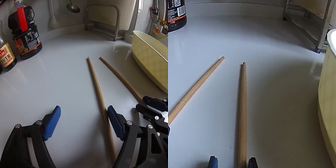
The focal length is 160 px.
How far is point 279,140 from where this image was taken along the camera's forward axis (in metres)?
0.143

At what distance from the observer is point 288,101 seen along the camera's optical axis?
186 millimetres

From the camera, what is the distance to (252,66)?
9.20 inches

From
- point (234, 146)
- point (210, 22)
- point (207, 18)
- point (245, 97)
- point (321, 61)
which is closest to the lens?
point (234, 146)

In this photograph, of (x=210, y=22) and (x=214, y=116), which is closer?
(x=214, y=116)

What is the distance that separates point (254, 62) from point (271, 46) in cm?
7.3

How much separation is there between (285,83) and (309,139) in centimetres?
8.6

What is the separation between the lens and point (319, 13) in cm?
30.2

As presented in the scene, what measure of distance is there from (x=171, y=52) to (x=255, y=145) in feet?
0.710

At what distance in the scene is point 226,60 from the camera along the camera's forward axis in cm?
24.2

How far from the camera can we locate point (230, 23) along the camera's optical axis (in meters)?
0.389

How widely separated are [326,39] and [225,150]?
29.0 cm

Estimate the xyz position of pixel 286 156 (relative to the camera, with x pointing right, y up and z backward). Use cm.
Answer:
(3.1, -6.1, -13.0)

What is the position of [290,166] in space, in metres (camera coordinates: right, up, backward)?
(0.035, -0.067, -0.123)

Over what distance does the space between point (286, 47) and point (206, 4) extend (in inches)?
10.93

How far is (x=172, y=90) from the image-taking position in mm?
180

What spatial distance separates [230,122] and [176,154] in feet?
0.193

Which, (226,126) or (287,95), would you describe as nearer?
(226,126)

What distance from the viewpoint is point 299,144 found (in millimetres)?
142

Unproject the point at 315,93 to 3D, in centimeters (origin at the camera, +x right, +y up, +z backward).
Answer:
(8.4, -0.8, -20.7)

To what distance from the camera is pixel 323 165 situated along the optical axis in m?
0.127

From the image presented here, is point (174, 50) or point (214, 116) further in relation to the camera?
point (174, 50)

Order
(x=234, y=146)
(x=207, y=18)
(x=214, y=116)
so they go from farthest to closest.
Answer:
(x=207, y=18) → (x=214, y=116) → (x=234, y=146)
